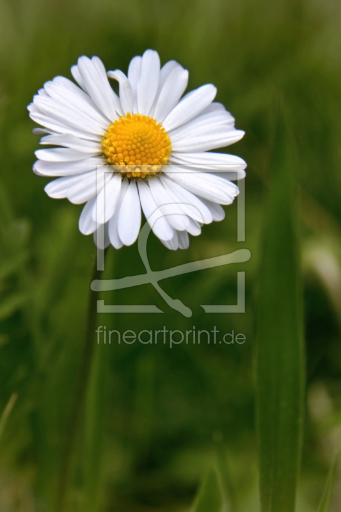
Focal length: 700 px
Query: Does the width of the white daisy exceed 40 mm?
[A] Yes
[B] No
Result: [B] No
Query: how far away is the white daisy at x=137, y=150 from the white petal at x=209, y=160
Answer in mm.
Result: 8 mm.
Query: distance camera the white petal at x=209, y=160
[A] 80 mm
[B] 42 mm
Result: [A] 80 mm
